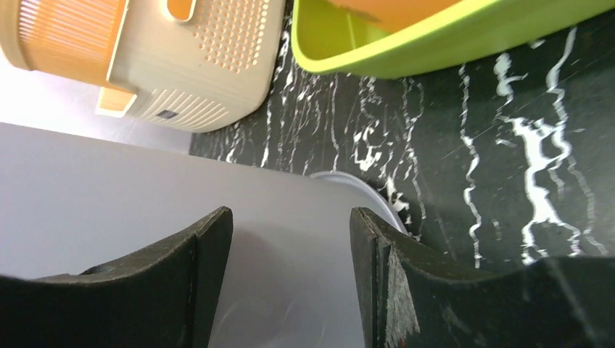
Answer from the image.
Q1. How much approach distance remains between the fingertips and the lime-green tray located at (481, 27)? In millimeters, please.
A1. 77

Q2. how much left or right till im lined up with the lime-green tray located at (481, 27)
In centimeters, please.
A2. 9.9 right

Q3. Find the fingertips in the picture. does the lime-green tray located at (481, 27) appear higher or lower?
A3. higher

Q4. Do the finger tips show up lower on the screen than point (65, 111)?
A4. yes

